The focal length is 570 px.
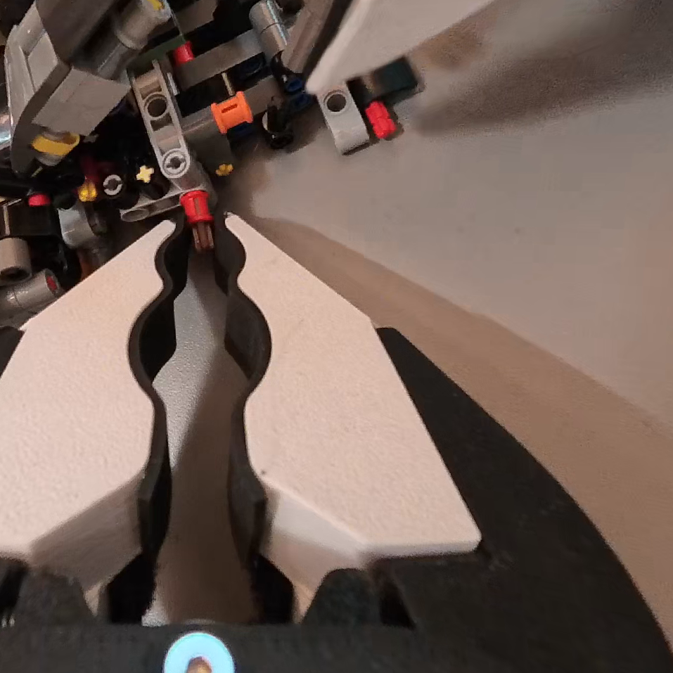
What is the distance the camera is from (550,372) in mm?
139

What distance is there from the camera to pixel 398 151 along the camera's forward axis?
147 mm

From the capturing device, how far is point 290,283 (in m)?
0.106

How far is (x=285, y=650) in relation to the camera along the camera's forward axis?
54mm

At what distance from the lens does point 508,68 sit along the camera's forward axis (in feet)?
0.483

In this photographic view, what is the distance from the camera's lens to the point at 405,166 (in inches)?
5.78

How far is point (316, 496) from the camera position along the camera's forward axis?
71 mm

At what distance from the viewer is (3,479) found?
64 mm
